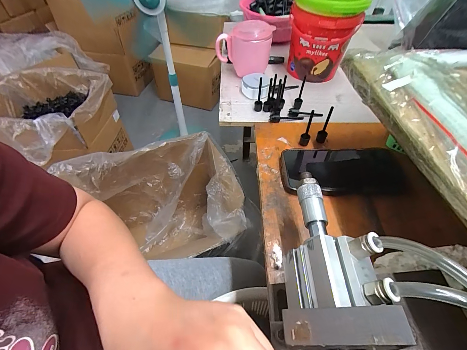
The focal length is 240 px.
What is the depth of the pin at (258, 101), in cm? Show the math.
Opposite edges: (261, 77), (257, 112)
True size ≈ 6.3 cm
Apparent size = √((261 - 257)² + (112 - 77)²) = 35 px
Distance from the camera = focal length · true size / apparent size = 240 · 6.3 / 35 = 43.2 cm
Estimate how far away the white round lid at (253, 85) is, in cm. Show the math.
Opposite edges: (241, 86), (269, 86)
True size ≈ 5.7 cm
Apparent size = 269 - 241 = 28 px
Distance from the camera = focal length · true size / apparent size = 240 · 5.7 / 28 = 48.9 cm
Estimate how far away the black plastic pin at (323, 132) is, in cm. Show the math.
Opposite edges: (333, 107), (318, 143)
True size ≈ 6.1 cm
Apparent size = √((333 - 318)² + (143 - 107)²) = 39 px
Distance from the camera = focal length · true size / apparent size = 240 · 6.1 / 39 = 37.5 cm
